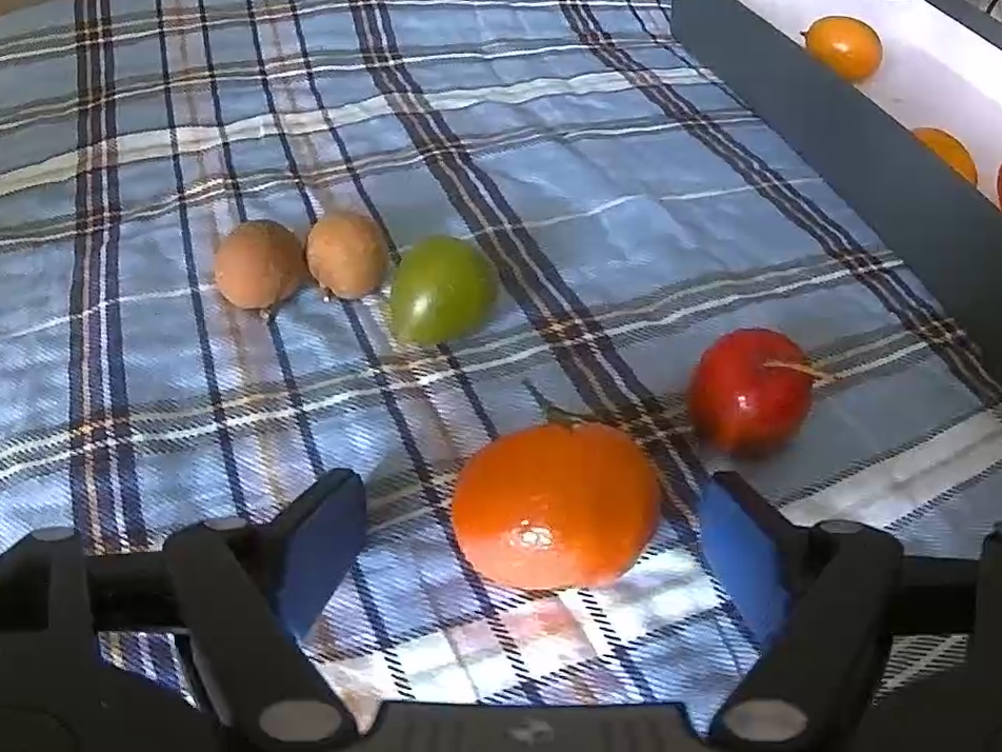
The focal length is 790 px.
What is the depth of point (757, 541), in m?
0.111
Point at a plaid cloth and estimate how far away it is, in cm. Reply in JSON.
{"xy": [11, 232], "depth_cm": 22.6}
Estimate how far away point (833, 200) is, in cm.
27.3
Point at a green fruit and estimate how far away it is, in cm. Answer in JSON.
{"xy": [438, 291], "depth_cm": 19.6}
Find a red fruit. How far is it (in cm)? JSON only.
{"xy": [753, 389], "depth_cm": 17.0}
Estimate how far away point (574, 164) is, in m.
0.272
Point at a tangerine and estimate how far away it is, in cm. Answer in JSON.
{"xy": [556, 522], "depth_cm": 13.3}
